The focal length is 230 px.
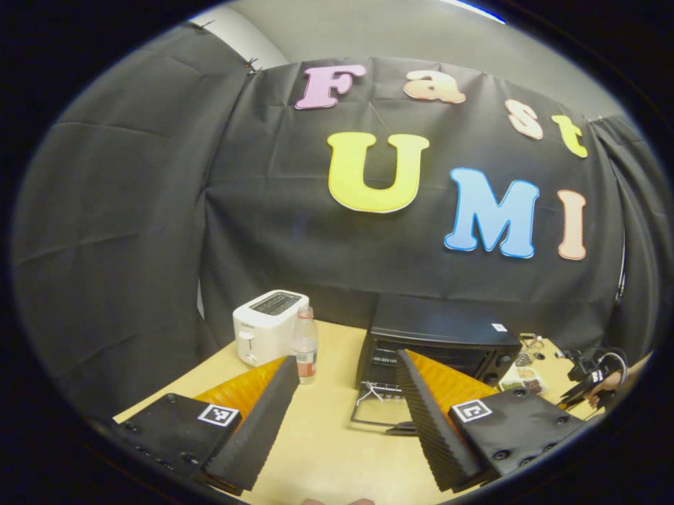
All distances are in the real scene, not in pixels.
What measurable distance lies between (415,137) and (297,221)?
0.55 meters

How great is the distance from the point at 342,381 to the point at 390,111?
1.03m

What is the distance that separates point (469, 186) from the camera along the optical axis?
62.8cm

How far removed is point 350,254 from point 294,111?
71.6 cm

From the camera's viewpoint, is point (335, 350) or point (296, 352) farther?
point (335, 350)

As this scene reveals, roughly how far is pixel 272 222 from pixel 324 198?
0.743ft

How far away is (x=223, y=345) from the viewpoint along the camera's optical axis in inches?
36.56

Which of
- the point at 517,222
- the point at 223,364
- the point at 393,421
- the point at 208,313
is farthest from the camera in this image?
the point at 208,313

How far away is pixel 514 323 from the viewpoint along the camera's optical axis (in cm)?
63.4

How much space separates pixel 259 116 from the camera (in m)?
0.78

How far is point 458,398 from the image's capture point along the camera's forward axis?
72 mm

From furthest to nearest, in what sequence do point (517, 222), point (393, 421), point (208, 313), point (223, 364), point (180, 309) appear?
point (208, 313) → point (180, 309) → point (517, 222) → point (223, 364) → point (393, 421)

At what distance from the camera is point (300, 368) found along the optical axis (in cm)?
45.4

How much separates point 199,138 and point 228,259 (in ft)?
1.97

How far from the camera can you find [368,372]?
1.444 feet

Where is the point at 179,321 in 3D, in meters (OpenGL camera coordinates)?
(-0.639, -0.312, -0.701)

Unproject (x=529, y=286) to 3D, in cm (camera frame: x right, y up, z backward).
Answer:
(71.9, -14.1, -60.2)

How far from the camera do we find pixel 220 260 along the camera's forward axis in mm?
851

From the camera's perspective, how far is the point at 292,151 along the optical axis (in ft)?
2.52

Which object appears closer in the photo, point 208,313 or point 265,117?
point 265,117

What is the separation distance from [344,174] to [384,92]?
470 mm

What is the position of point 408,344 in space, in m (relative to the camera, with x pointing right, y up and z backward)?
(0.148, -0.217, -0.411)
